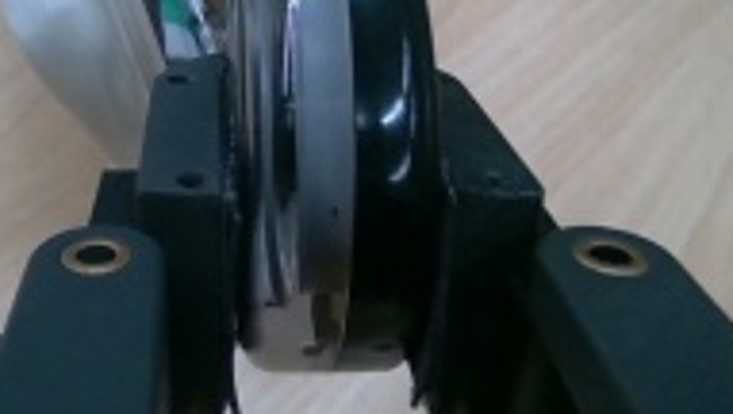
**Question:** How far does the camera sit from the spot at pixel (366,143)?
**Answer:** 74 mm

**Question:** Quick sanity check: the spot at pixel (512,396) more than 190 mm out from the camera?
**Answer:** no

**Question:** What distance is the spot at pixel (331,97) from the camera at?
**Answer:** 73 mm

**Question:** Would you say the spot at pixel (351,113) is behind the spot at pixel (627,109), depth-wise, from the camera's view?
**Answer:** no

